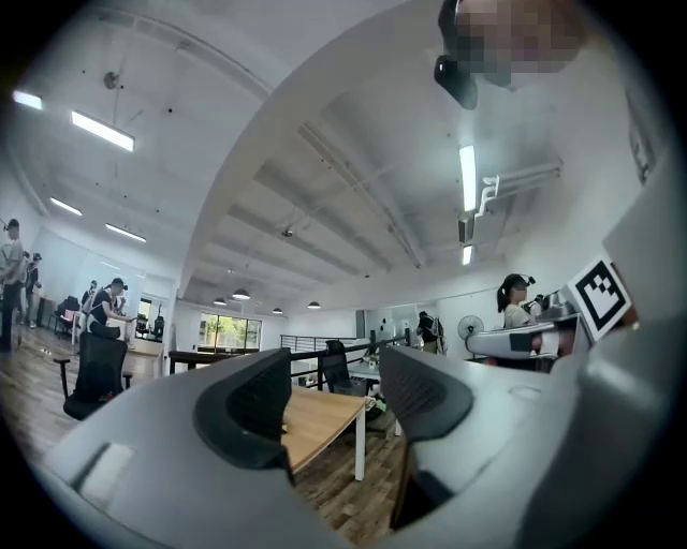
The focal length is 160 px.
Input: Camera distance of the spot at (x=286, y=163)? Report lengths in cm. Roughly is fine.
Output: 232
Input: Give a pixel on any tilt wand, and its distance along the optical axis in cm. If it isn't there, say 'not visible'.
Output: not visible
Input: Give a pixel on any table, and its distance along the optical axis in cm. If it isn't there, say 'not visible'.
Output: (x=322, y=420), 70 cm
